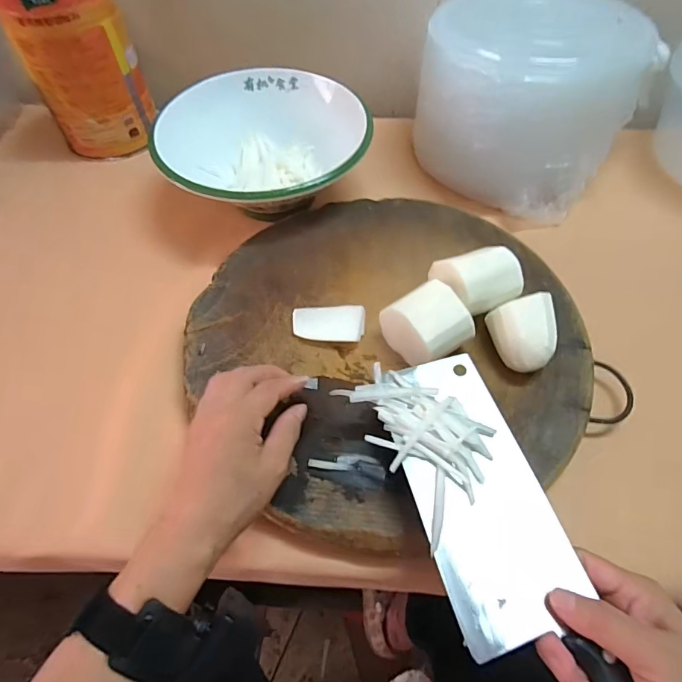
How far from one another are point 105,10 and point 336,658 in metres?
1.091

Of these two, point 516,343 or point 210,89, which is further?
point 210,89

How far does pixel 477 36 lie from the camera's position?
51.2cm

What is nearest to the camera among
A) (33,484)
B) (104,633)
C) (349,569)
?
(104,633)

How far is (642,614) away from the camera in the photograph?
255mm

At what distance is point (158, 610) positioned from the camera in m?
0.273

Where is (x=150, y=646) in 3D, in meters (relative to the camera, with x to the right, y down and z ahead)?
(-0.106, 0.171, 0.270)

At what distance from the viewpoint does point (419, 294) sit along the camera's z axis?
1.250 ft

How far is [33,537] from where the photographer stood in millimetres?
389

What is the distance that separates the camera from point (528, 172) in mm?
514

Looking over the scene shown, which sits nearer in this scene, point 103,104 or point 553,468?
point 553,468

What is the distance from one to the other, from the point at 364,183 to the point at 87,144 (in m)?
0.368

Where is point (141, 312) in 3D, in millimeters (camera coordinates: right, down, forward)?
(-205, -30, 486)

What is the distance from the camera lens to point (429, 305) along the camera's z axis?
14.51 inches

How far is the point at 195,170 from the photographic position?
0.531 metres

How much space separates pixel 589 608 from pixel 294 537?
0.198 meters

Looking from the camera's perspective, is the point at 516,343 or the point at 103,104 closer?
the point at 516,343

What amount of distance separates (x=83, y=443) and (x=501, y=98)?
520 millimetres

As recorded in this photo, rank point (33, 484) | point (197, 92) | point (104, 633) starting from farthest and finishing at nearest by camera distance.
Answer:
point (197, 92), point (33, 484), point (104, 633)

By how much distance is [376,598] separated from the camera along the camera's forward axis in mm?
796

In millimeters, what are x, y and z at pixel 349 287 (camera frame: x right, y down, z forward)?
(9, -53, 455)

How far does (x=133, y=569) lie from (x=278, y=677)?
2.637 feet

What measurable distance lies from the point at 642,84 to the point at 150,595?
2.118 feet
